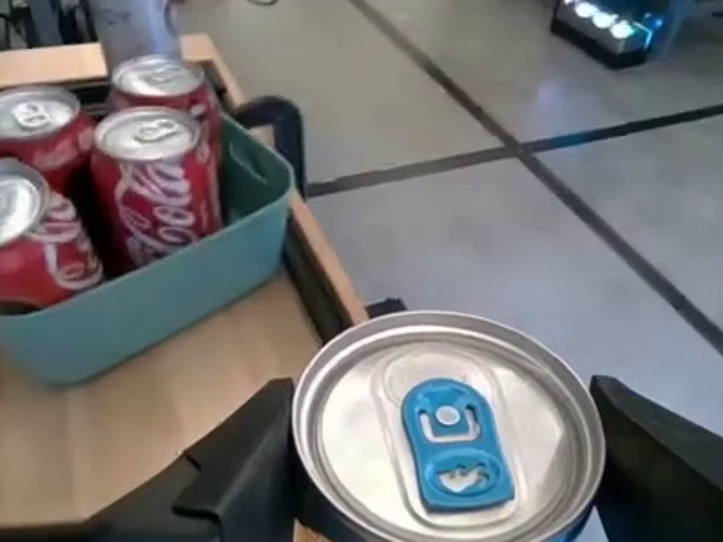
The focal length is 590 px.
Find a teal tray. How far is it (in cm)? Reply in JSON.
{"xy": [71, 341], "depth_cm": 32.2}
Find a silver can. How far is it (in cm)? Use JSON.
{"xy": [450, 435], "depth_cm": 9.3}
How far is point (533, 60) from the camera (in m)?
2.755
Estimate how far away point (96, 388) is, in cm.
35.9
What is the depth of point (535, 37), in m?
2.937
